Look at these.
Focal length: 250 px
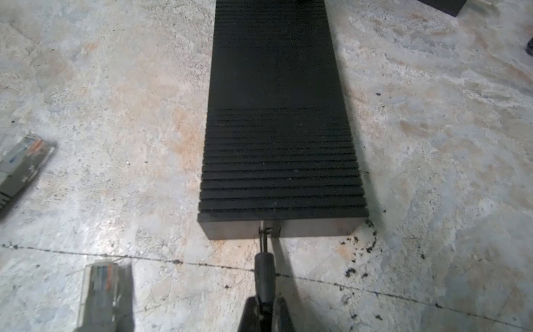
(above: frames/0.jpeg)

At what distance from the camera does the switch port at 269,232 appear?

4.2in

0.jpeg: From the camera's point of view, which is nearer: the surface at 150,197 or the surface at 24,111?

the surface at 150,197

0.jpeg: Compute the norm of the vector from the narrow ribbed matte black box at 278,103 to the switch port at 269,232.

2.2in

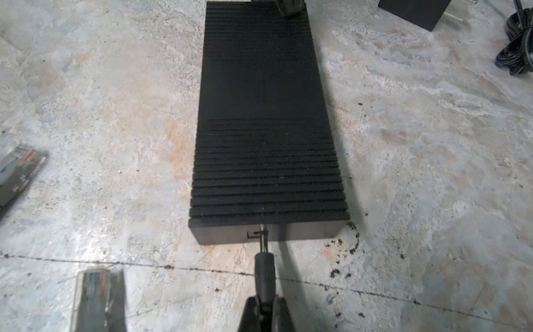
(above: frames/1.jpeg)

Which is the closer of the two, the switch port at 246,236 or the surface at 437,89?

the switch port at 246,236

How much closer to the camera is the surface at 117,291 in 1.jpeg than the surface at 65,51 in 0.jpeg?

2.3in

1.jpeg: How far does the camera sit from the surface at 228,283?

4.5in

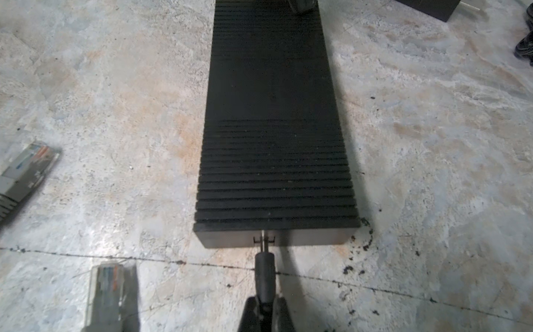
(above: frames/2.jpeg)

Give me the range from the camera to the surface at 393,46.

7.3in

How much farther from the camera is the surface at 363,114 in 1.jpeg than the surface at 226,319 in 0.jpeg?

2.3in

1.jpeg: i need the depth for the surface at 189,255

4.7in

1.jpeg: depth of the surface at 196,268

4.6in

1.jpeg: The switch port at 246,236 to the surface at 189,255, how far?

1.2in

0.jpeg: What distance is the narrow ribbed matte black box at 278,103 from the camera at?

4.7in

